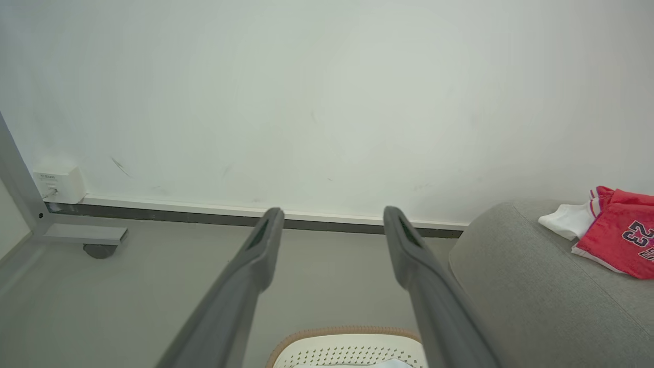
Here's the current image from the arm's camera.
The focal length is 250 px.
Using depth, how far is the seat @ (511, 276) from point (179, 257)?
Around 769 millimeters.
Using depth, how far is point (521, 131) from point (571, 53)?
Around 213 millimeters.
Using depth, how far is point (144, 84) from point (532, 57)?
Around 909 millimeters.
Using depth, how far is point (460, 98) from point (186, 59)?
Around 650 millimeters.
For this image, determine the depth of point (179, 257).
Around 648 millimeters.
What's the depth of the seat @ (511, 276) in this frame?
Around 480 millimeters.
